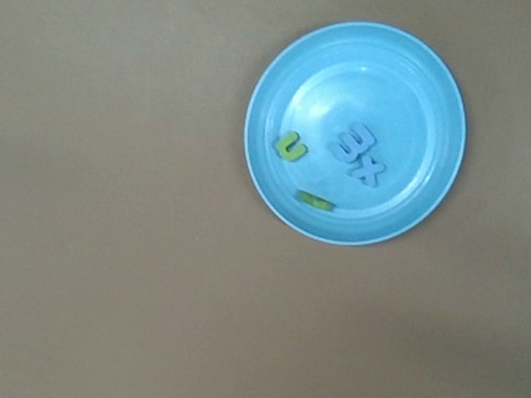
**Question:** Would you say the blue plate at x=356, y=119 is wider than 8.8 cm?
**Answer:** Yes.

